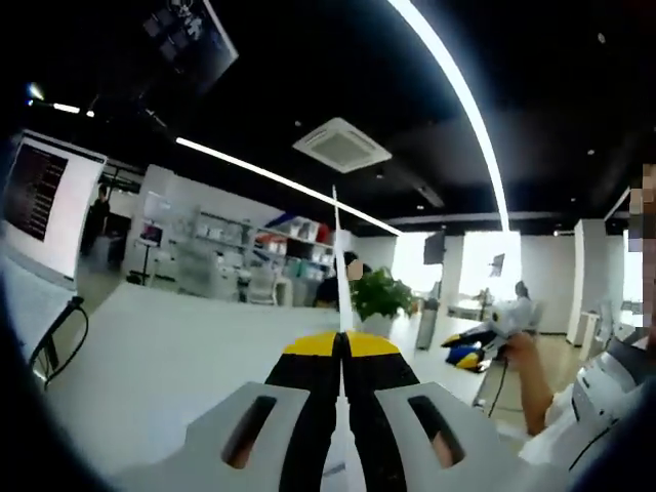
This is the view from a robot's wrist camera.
Question: Straight-line distance, the spot at pixel 342,203 to the spot at pixel 210,187?
A. 5.1 m
B. 7.6 m
C. 2.3 m
D. 3.4 m
Answer: D. 3.4 m

Question: How far is the spot at pixel 394,75 from where the picture was taken?
A. 1.6 m
B. 2.8 m
Answer: A. 1.6 m

Question: distance from camera to the spot at pixel 342,203?
A. 5.4 m
B. 9.5 m
C. 3.1 m
D. 16.8 m
Answer: A. 5.4 m

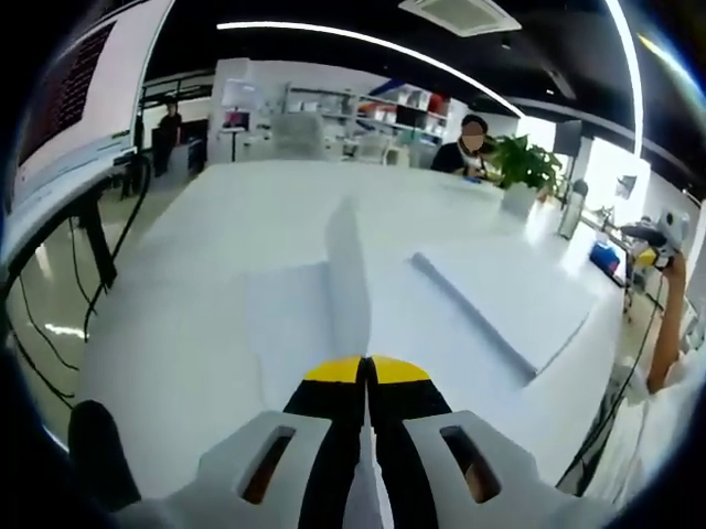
Question: Straight-line distance, the spot at pixel 514,343 to the spot at pixel 228,272?
A. 0.3 m
B. 0.6 m
Answer: A. 0.3 m

Question: How far is the spot at pixel 388,74 from where the picture was taken?
A. 4.2 m
B. 2.4 m
Answer: A. 4.2 m

Question: distance from camera to the spot at pixel 397,87?
A. 1.4 m
B. 0.8 m
C. 2.5 m
D. 4.5 m
Answer: D. 4.5 m

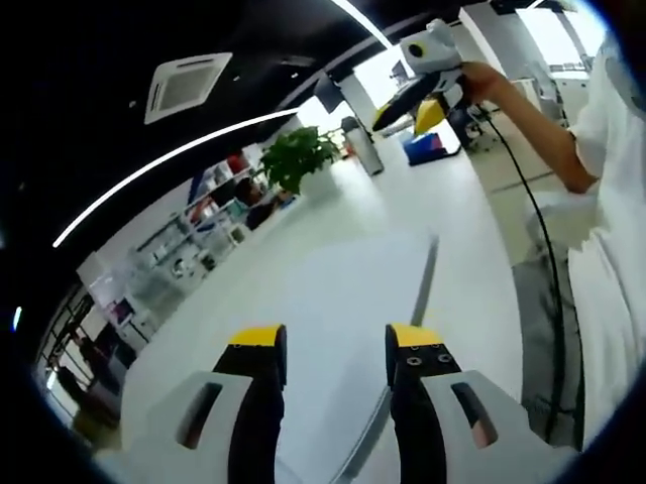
Question: Straight-line distance, the spot at pixel 229,101 to the spot at pixel 372,399?
A. 8.9 m
B. 4.6 m
Answer: B. 4.6 m

Question: How far is the spot at pixel 412,162 from where the picture was taken?
A. 0.6 m
B. 1.2 m
Answer: A. 0.6 m

Question: distance from camera to the spot at pixel 293,87?
A. 1.0 m
B. 4.4 m
C. 0.5 m
D. 2.1 m
Answer: B. 4.4 m

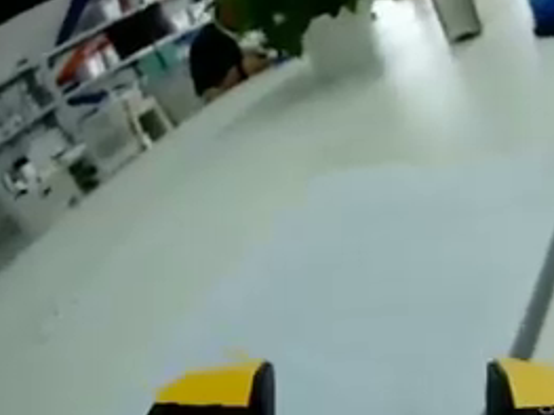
Question: Straight-line distance, the spot at pixel 464,272 to the spot at pixel 209,243?
A. 0.2 m
B. 0.3 m
Answer: B. 0.3 m

Question: How far is the spot at pixel 260,220 from where the picture was taken? No need to be exact.
Answer: 0.5 m

Question: distance from camera to the spot at pixel 3,156?
A. 1.9 m
B. 9.0 m
C. 4.2 m
Answer: C. 4.2 m

